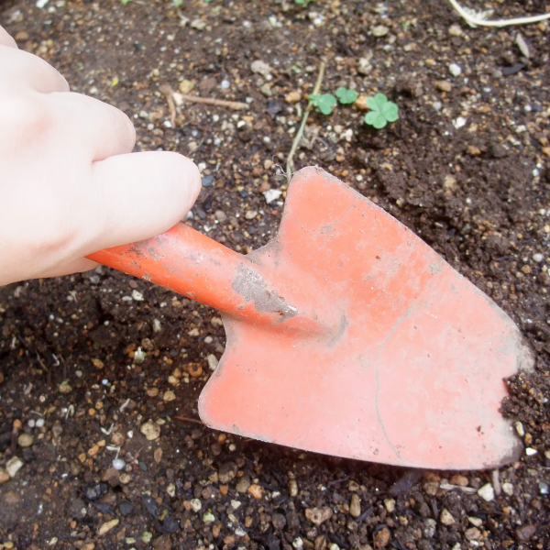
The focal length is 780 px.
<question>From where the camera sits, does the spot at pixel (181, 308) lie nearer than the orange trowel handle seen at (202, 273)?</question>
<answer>No</answer>
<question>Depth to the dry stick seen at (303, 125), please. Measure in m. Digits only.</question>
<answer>0.353</answer>
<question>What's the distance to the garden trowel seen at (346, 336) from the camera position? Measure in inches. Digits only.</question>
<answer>11.4</answer>
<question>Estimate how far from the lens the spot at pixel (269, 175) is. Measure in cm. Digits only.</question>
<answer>34.5</answer>
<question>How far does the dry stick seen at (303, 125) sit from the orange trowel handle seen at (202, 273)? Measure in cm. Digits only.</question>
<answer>11.9</answer>
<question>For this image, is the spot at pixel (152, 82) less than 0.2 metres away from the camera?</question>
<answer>No</answer>
